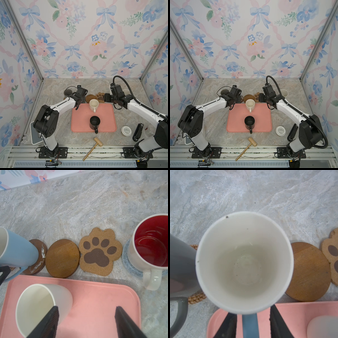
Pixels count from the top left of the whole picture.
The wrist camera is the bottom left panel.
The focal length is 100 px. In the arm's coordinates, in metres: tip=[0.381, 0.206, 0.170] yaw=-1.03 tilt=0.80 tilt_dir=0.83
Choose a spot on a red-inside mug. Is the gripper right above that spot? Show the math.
Red-inside mug: at (163, 240)
Where the gripper would land: (103, 296)
Gap right in the picture ≈ 0.135 m
Gap up in the picture ≈ 0.109 m
Picture right, in the arm's axes = (cos(yaw), sin(yaw)) = (cos(-1.03), sin(-1.03)) = (0.515, -0.857)
Picture up, in the arm's axes = (-sin(yaw), cos(yaw)) = (0.857, 0.515)
Move = gap right × picture right + gap up × picture up = 0.135 × (0.515, -0.857) + 0.109 × (0.857, 0.515) = (0.163, -0.060) m
Target = tip + move = (0.381, 0.206) + (0.163, -0.060) = (0.544, 0.146) m
Distance to move = √(0.163² + (-0.060)²) = 0.174 m
Lined up (within 0.02 m)? 0.174 ≥ 0.02, so no
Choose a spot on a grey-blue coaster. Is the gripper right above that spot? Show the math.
Grey-blue coaster: at (126, 258)
Where the gripper would land: (103, 296)
Gap right in the picture ≈ 0.061 m
Gap up in the picture ≈ 0.084 m
Picture right, in the arm's axes = (cos(yaw), sin(yaw)) = (cos(-1.03), sin(-1.03)) = (0.515, -0.857)
Picture up, in the arm's axes = (-sin(yaw), cos(yaw)) = (0.857, 0.515)
Move = gap right × picture right + gap up × picture up = 0.061 × (0.515, -0.857) + 0.084 × (0.857, 0.515) = (0.103, -0.009) m
Target = tip + move = (0.381, 0.206) + (0.103, -0.009) = (0.484, 0.197) m
Distance to move = √(0.103² + (-0.009)²) = 0.103 m
Lined up (within 0.02 m)? 0.103 ≥ 0.02, so no
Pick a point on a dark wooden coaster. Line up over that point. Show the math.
Dark wooden coaster: at (39, 259)
Where the gripper would land: (103, 296)
Gap right in the picture ≈ -0.188 m
Gap up in the picture ≈ 0.097 m
Picture right, in the arm's axes = (cos(yaw), sin(yaw)) = (cos(-1.03), sin(-1.03)) = (0.515, -0.857)
Picture up, in the arm's axes = (-sin(yaw), cos(yaw)) = (0.857, 0.515)
Move = gap right × picture right + gap up × picture up = -0.188 × (0.515, -0.857) + 0.097 × (0.857, 0.515) = (-0.014, 0.211) m
Target = tip + move = (0.381, 0.206) + (-0.014, 0.211) = (0.367, 0.417) m
Distance to move = √((-0.014)² + 0.211²) = 0.211 m
Lined up before the move (within 0.02 m)? 0.211 ≥ 0.02, so no
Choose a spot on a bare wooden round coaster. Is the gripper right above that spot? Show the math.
Bare wooden round coaster: at (62, 258)
Where the gripper would land: (103, 296)
Gap right in the picture ≈ -0.108 m
Gap up in the picture ≈ 0.095 m
Picture right, in the arm's axes = (cos(yaw), sin(yaw)) = (cos(-1.03), sin(-1.03)) = (0.515, -0.857)
Picture up, in the arm's axes = (-sin(yaw), cos(yaw)) = (0.857, 0.515)
Move = gap right × picture right + gap up × picture up = -0.108 × (0.515, -0.857) + 0.095 × (0.857, 0.515) = (0.026, 0.141) m
Target = tip + move = (0.381, 0.206) + (0.026, 0.141) = (0.407, 0.347) m
Distance to move = √(0.026² + 0.141²) = 0.143 m
Lined up (within 0.02 m)? 0.143 ≥ 0.02, so no
